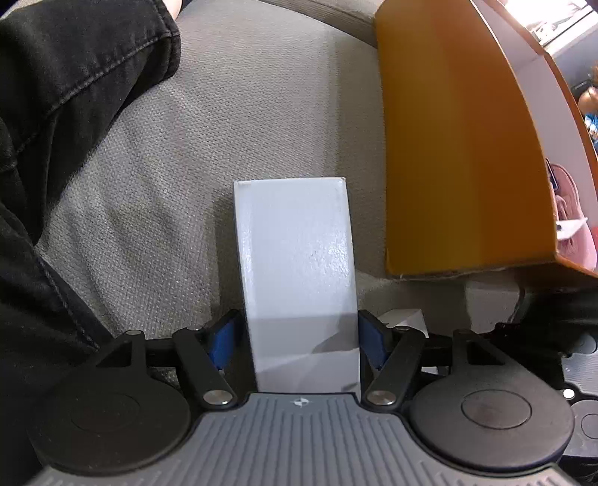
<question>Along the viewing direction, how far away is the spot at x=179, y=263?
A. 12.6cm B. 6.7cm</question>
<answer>A</answer>
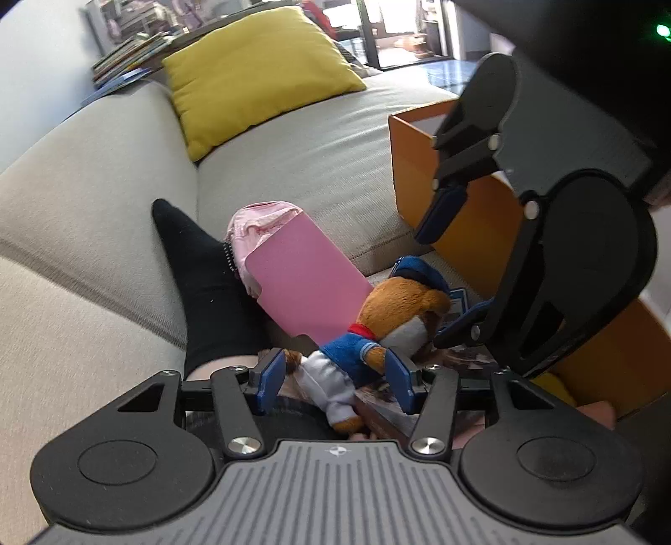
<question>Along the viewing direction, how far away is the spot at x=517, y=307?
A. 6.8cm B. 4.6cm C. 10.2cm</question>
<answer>C</answer>
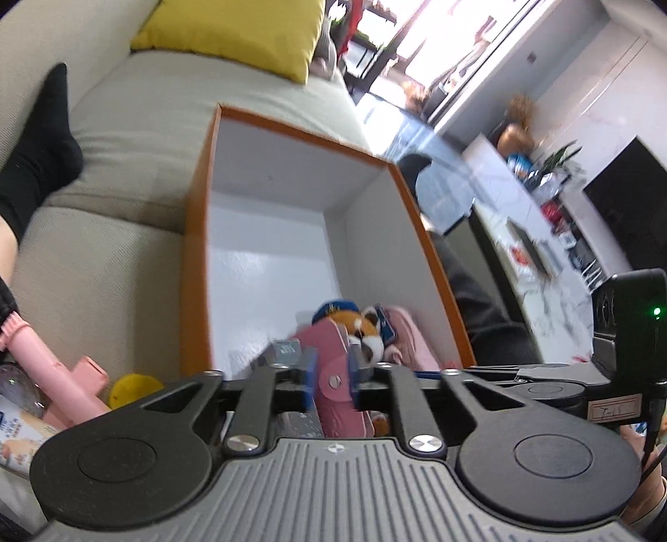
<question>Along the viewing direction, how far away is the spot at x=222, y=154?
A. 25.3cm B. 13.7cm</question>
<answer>A</answer>
